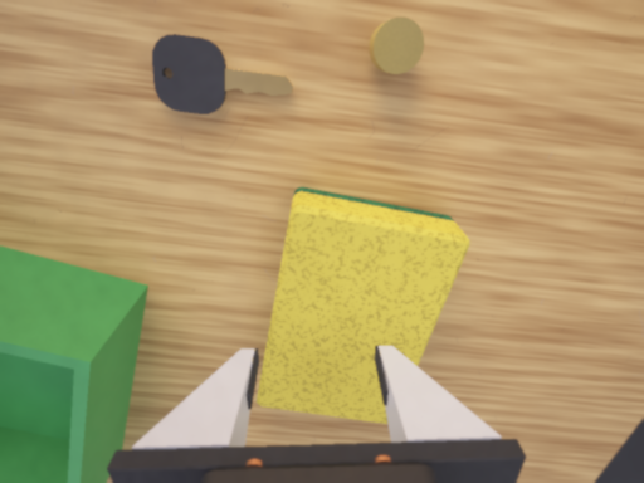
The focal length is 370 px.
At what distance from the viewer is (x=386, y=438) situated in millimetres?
238

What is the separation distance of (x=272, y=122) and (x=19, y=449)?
24.6 centimetres

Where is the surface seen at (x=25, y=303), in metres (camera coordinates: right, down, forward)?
(-0.122, 0.026, 0.152)

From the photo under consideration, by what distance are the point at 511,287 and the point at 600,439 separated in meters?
0.145

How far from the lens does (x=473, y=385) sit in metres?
0.217

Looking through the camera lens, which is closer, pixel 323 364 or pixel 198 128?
pixel 198 128

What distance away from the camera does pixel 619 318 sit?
0.196 m

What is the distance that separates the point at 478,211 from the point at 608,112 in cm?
6.2

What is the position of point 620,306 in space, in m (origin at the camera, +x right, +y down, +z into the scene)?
(0.155, 0.034, 0.192)

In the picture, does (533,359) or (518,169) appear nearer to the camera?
(518,169)

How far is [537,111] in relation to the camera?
5.86 inches

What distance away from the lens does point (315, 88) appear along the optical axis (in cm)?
14.5

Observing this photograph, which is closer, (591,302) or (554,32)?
(554,32)

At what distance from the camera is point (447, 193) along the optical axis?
0.164 metres

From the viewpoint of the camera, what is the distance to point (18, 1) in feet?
0.432

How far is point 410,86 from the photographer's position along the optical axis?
0.474ft

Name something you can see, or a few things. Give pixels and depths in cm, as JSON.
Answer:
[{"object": "sponge", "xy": [354, 299], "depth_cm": 15.9}, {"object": "cap", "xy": [396, 45], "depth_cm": 12.6}, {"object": "key", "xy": [204, 76], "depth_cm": 14.0}]

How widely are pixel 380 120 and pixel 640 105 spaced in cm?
10.4
